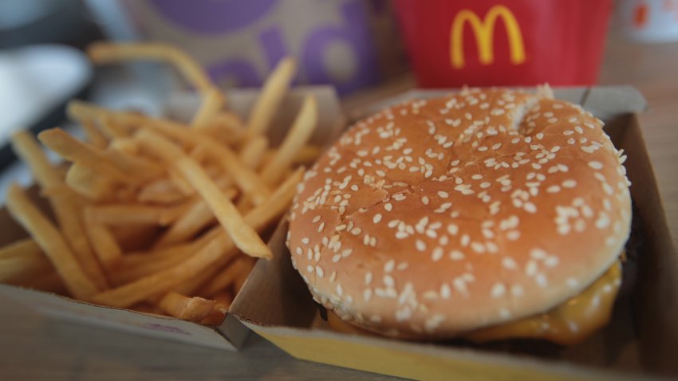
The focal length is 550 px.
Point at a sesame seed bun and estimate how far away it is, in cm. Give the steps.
Location: (459, 214)
Endpoints: (289, 249), (624, 178)
Apparent size = sqrt((624 - 289)^2 + (249 - 178)^2) = 342 px
Physical size: about 10.0 cm
Depth = focal length * physical size / apparent size = 550 * 10.0 / 342 = 16.1 cm
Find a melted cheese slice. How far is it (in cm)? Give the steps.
Location: (562, 316)
Endpoints: (467, 338), (618, 290)
Apparent size = sqrt((618 - 467)^2 + (338 - 290)^2) = 158 px
Physical size: about 4.3 cm
Depth = focal length * physical size / apparent size = 550 * 4.3 / 158 = 15.0 cm
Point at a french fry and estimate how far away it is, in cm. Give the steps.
Location: (203, 256)
Endpoints: (100, 304), (302, 176)
Apparent size = sqrt((302 - 100)^2 + (304 - 176)^2) = 239 px
Physical size: about 8.7 cm
Depth = focal length * physical size / apparent size = 550 * 8.7 / 239 = 20.0 cm
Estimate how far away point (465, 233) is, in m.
0.153
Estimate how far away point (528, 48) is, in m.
0.236
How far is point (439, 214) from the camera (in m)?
0.161
